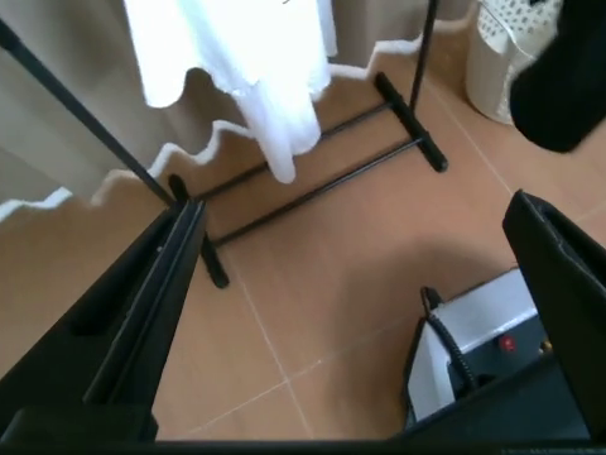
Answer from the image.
In camera coordinates, the spot at pixel (95, 178) has a depth of 4 feet.
The camera is separated from the spot at pixel (453, 221) by 4 feet.
Measured from the camera, the spot at pixel (83, 257) is 4 feet away.
Going straight from the spot at pixel (177, 135) to the spot at pixel (453, 221) covers 3 feet.
